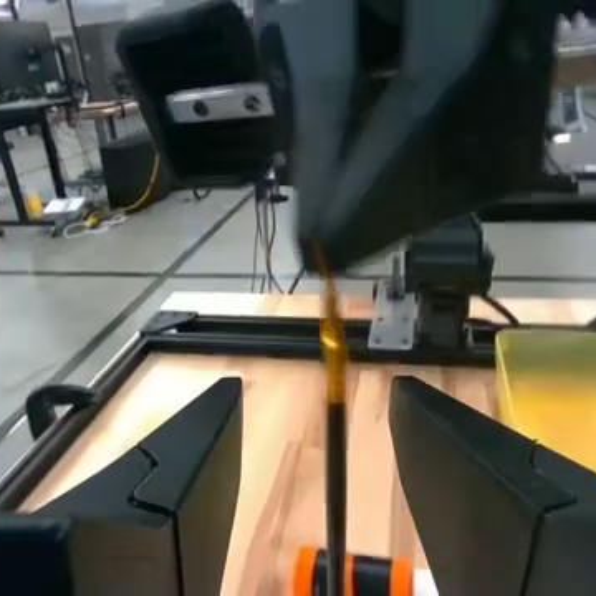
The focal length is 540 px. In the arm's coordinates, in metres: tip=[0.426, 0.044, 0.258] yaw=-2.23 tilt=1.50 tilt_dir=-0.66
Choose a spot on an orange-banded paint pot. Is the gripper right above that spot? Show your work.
Orange-banded paint pot: at (371, 568)
Where the gripper would land: (320, 396)
Gap right in the picture ≈ 0.031 m
Gap up in the picture ≈ 0.154 m (measured in the arm's xy plane; from this camera angle, the point appears below the landing spot)
Picture right, in the arm's axes = (cos(yaw), sin(yaw)) = (cos(-2.23), sin(-2.23)) = (-0.612, -0.790)
Picture up, in the arm's axes = (-sin(yaw), cos(yaw)) = (0.790, -0.612)
Move = gap right * picture right + gap up * picture up = 0.031 * (-0.612, -0.790) + 0.154 * (0.790, -0.612) = (0.103, -0.119) m
Goal = tip + move = (0.426, 0.044) + (0.103, -0.119) = (0.529, -0.075) m
Distance to move = sqrt(0.103^2 + (-0.119)^2) = 0.157 m
Lined up (within 0.02 m)? 0.157 >= 0.02, so no
